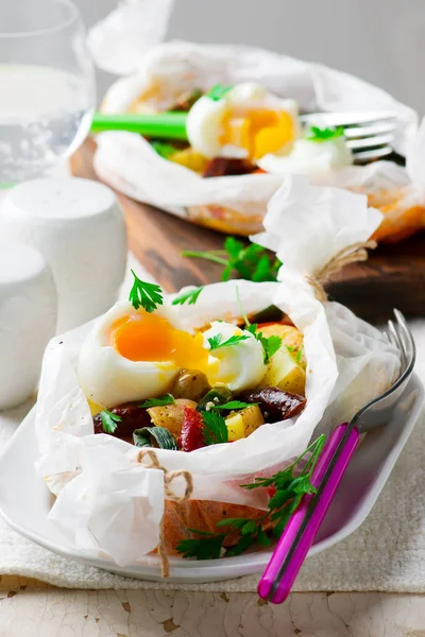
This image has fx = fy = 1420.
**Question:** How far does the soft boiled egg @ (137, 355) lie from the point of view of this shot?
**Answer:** Around 67.3 centimeters.

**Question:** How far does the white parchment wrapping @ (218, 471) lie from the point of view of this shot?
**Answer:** Around 60.3 centimeters.

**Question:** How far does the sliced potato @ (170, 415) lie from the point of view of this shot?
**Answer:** Around 63.9 centimeters.

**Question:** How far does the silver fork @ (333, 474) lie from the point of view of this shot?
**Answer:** Around 61.8 centimeters.

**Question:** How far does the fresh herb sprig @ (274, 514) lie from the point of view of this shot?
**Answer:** Around 61.0 centimeters.

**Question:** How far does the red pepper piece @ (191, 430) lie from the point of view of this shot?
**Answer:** Around 62.4 centimeters.

